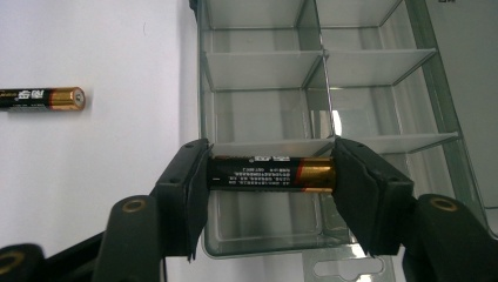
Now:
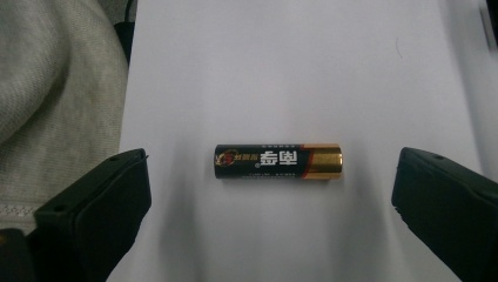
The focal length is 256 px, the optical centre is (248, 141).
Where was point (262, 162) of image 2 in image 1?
[19, 97]
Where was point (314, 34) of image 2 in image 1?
[90, 20]
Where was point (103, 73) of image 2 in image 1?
out of view
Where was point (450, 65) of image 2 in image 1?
[175, 40]
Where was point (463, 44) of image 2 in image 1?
[186, 27]
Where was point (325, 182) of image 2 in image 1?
[79, 114]
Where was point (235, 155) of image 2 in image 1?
[2, 93]
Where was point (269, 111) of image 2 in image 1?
[50, 70]
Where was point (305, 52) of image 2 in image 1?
[82, 32]
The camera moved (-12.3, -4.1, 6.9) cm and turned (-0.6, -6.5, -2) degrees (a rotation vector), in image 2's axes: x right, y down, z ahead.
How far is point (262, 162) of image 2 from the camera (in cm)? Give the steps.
Match in image 1: (19, 97)
Lens distortion: small
Corrected for the turn = (19, 97) rotated by (0.6, 6.5, 2) degrees = (68, 91)
Shift in x = 68 - 262 = -194 px
Pixels from centre = 68 - 248 = -180 px
Depth = (focal length × move right - pixels from centre × move ahead) / shift = (256 × (-12.3) - (-180) × 6.9) / (-194) = (-3148.8 - (-1242)) / (-194) = -1906.8 / (-194) = 9.8 cm
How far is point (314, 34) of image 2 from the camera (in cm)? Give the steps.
Match in image 1: (90, 20)
Lens distortion: small
Corrected for the turn = (90, 20) rotated by (0.6, 6.5, 2) degrees = (131, 19)
Shift in x = 131 - 314 = -183 px
Pixels from centre = 131 - 248 = -117 px
Depth = (focal length × move right - pixels from centre × move ahead) / shift = (256 × (-12.3) - (-117) × 6.9) / (-183) = (-3148.8 - (-807.3)) / (-183) = -2341.5 / (-183) = 12.8 cm
